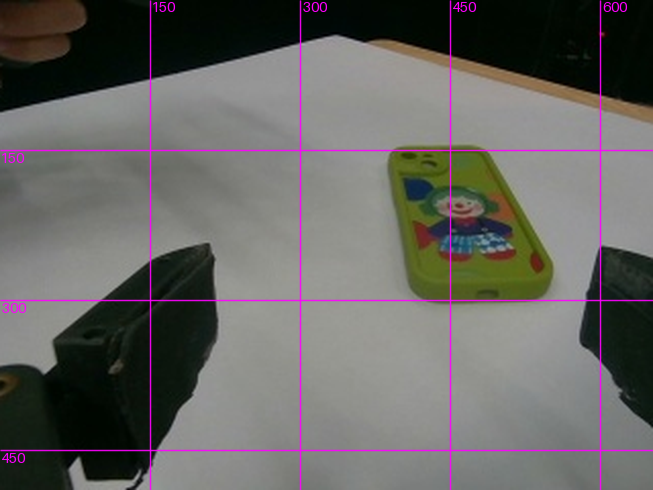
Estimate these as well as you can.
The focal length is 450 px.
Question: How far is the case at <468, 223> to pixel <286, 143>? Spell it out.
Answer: Eighteen centimetres.

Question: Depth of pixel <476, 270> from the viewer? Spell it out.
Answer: Twenty-three centimetres.

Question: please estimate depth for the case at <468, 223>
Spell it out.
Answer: Twenty-six centimetres.

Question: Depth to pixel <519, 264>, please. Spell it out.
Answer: Twenty-three centimetres.

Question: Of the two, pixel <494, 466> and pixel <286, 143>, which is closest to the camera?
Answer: Pixel <494, 466>.

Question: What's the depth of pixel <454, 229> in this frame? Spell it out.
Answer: Twenty-six centimetres.

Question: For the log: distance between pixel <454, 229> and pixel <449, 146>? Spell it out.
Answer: Thirteen centimetres.

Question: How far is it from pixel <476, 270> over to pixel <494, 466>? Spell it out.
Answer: Ten centimetres.

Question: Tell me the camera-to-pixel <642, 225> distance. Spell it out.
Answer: Twenty-six centimetres.

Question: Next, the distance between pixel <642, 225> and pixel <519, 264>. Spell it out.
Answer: Ten centimetres.

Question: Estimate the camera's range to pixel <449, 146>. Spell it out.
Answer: Thirty-six centimetres.

